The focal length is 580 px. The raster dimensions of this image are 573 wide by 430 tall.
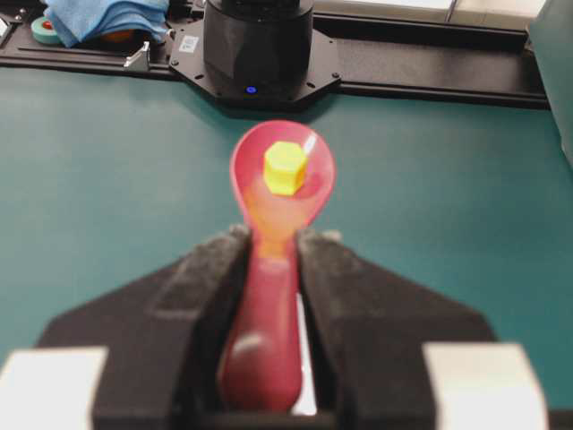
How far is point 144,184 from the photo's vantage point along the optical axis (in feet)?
1.844

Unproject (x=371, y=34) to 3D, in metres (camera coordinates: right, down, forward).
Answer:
(0.124, -0.267, 0.821)

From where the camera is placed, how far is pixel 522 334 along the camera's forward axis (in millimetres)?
482

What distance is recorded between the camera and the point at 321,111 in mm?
678

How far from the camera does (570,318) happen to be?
1.638 ft

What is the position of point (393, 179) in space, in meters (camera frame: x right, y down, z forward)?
(0.115, -0.046, 0.605)

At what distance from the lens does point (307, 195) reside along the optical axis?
0.188 m

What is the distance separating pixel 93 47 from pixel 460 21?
62.6 centimetres

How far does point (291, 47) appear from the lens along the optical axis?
2.146ft

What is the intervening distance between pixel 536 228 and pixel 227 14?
1.271ft

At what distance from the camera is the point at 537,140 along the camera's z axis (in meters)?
0.681

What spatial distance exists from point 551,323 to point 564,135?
10.98 inches

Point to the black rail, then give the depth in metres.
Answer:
(429,67), 0.775 metres

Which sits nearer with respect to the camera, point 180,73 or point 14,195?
point 14,195

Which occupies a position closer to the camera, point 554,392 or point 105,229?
point 554,392

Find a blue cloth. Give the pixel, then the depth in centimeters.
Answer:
(103,16), 70.5 centimeters

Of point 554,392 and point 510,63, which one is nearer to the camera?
point 554,392

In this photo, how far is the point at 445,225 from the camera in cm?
56.4

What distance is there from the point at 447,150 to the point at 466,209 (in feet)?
0.304
